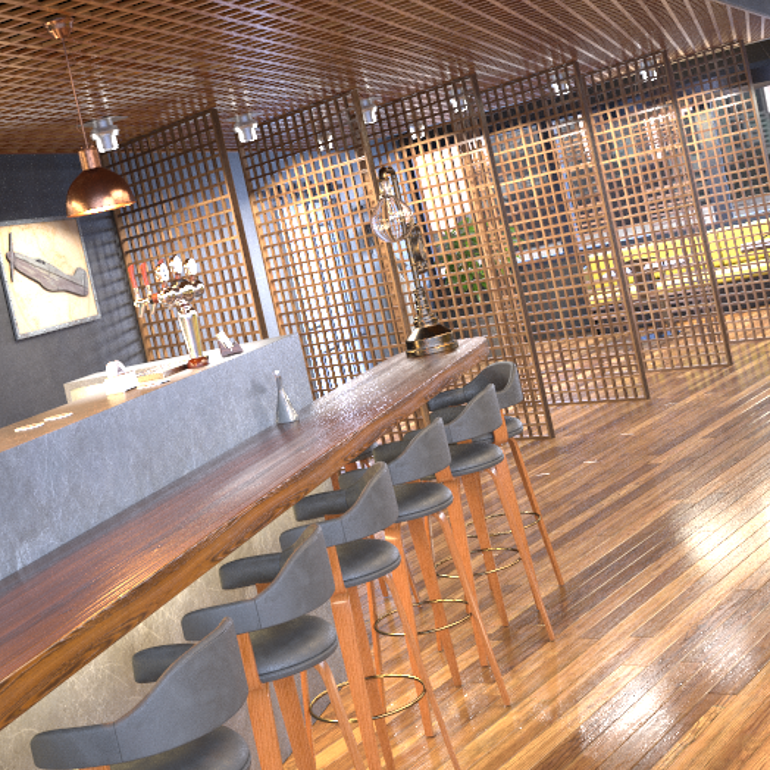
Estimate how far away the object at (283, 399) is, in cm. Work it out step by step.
Edge pixels: (278, 370), (280, 424)
Real span ≈ 21.1 cm
Span in pixels = √((280 - 278)² + (424 - 370)²) = 54 px
Focal length ≈ 1300 px
Depth = focal length · real span / span in pixels = 1300 · 21.1 / 54 = 508.0 cm
